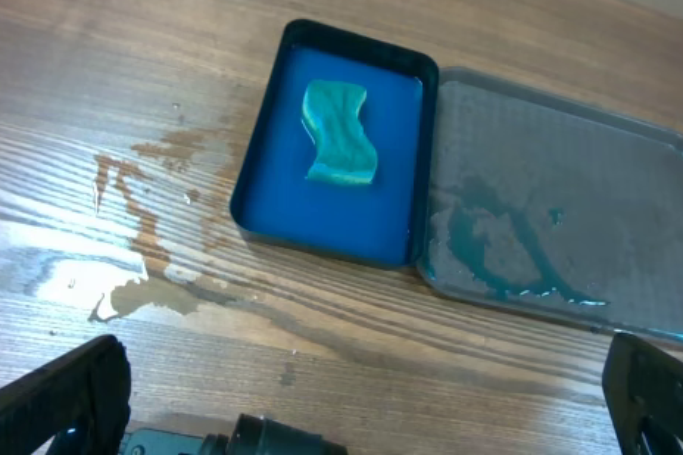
1. For the next grasp on the green sponge, shift left or shift right?
left
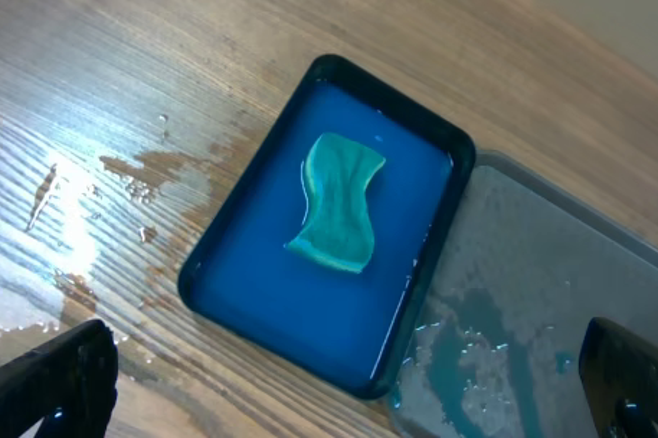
2. For the next grasp on the green sponge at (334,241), shift left or shift right?
left
